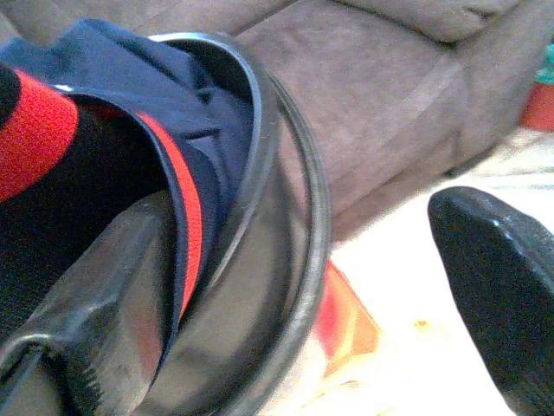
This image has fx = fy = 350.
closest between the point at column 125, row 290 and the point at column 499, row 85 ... point at column 125, row 290
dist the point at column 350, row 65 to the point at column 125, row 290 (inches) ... 26
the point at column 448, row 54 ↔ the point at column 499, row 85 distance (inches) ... 7
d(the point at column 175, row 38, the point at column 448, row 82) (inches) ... 21
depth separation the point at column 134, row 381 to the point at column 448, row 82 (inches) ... 22
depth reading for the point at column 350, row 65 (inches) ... 25
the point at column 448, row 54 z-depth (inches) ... 24
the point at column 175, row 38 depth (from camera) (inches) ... 9
